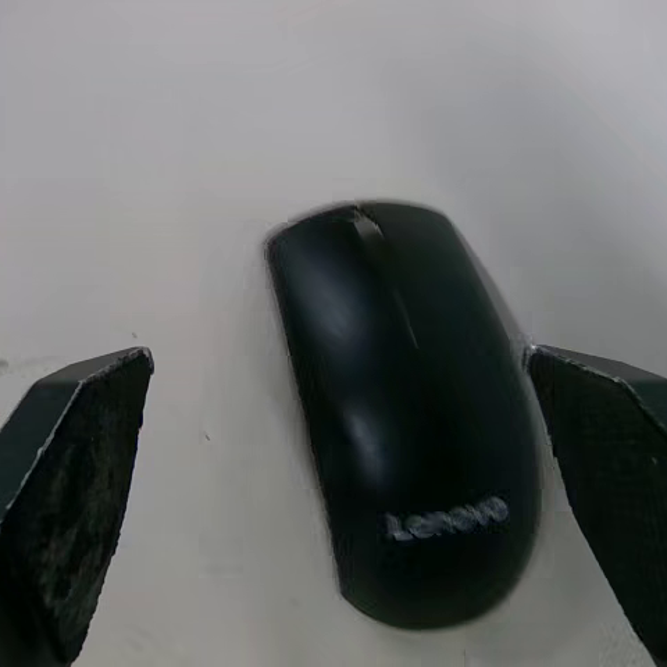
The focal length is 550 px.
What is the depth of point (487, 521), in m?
0.118
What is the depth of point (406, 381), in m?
0.131
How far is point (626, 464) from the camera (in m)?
0.071
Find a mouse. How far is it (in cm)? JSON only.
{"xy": [406, 361], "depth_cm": 13.3}
